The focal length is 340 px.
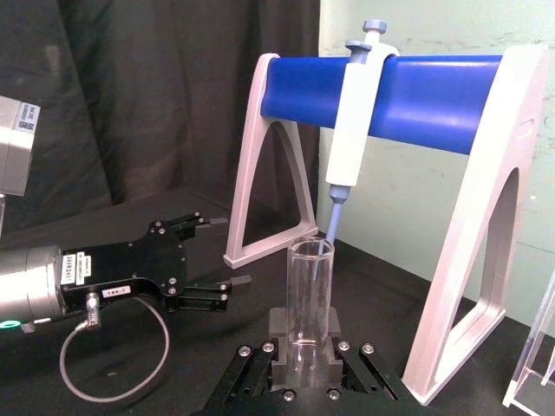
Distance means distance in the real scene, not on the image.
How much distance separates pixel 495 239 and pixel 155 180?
24.91 inches

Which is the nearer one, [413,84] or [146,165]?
[413,84]

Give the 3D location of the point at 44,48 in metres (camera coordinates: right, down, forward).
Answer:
(-0.368, -0.254, 0.536)

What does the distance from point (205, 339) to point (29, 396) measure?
0.16m

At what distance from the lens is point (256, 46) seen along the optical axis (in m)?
0.72

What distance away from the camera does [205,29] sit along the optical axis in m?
0.67

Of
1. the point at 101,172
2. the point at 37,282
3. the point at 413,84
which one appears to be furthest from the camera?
the point at 101,172

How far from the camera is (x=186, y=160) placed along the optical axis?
758 mm

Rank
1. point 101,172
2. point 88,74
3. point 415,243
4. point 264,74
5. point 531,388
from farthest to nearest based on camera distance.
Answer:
1. point 415,243
2. point 101,172
3. point 88,74
4. point 264,74
5. point 531,388

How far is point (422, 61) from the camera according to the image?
0.27 metres

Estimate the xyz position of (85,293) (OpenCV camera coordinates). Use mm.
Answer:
(-150, 66, 264)

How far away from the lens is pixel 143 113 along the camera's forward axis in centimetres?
66.7

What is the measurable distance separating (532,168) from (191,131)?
64.8 cm

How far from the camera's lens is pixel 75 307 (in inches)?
10.65

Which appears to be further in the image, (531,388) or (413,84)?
(531,388)

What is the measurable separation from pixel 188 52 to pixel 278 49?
0.635ft

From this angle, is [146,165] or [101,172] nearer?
[101,172]

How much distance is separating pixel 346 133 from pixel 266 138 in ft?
1.87

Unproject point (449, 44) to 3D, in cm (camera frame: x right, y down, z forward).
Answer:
(30.8, -29.4, 60.5)

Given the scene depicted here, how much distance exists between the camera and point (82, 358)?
339 mm

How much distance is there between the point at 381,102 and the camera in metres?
0.29

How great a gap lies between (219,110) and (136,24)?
0.729 ft

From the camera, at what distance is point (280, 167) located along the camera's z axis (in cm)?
87.8
